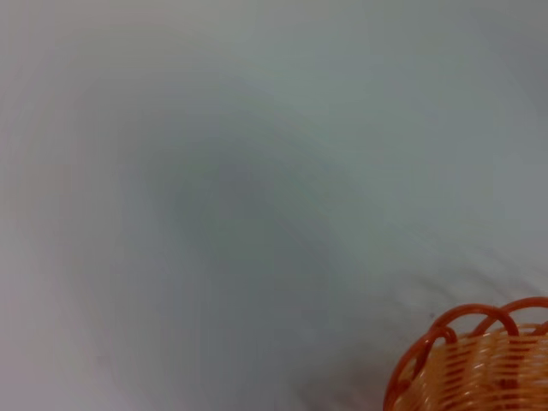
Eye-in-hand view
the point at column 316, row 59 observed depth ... 307 millimeters
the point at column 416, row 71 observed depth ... 322 millimeters
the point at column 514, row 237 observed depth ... 268 millimeters
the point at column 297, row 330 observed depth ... 216 millimeters
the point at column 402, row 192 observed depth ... 268 millimeters
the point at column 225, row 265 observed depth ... 225 millimeters
